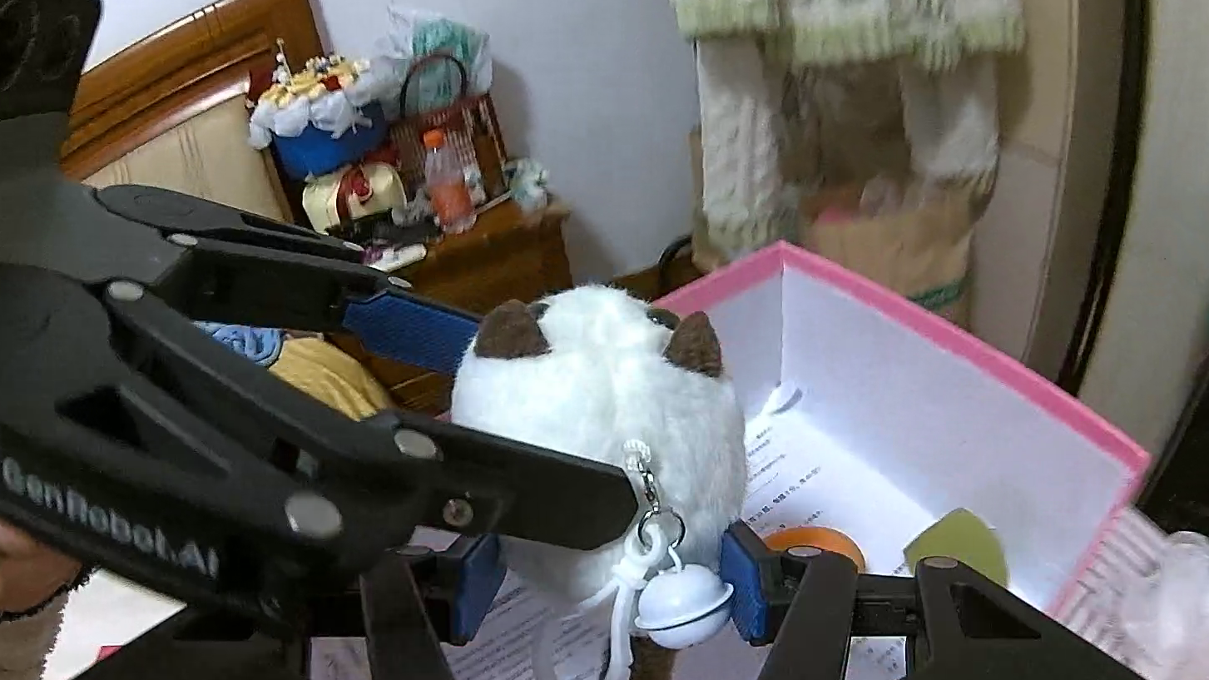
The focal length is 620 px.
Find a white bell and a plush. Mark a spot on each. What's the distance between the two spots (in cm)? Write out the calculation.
White bell: at (685, 603), depth ≈ 11.5 cm
Plush: at (587, 369), depth ≈ 13.3 cm
Difference across the image ≈ 5.0 cm
Depth difference = 13.3 - 11.5 = 1.8 cm
Distance = √(difference across the image² + depth difference²) = √(5.0² + 1.8²) = 5.3 cm
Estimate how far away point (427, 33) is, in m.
0.99
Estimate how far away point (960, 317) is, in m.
1.04
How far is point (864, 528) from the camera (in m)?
0.29
